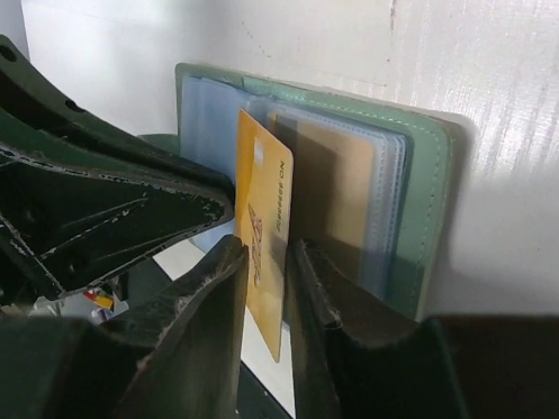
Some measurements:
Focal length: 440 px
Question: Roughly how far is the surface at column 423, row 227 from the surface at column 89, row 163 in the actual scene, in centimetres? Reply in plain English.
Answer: Straight-line distance, the surface at column 423, row 227 to the surface at column 89, row 163: 12.2 cm.

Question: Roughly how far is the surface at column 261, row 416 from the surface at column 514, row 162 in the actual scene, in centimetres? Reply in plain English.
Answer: Straight-line distance, the surface at column 261, row 416 to the surface at column 514, row 162: 20.1 cm.

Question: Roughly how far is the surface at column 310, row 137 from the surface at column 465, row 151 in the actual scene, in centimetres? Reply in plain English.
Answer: Straight-line distance, the surface at column 310, row 137 to the surface at column 465, row 151: 5.5 cm.

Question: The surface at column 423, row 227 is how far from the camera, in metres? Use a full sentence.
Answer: In this image, the depth of the surface at column 423, row 227 is roughly 0.127 m.

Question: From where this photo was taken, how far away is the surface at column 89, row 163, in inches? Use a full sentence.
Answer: The surface at column 89, row 163 lies at roughly 6.5 in from the camera.

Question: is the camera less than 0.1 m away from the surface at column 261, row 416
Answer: Nope

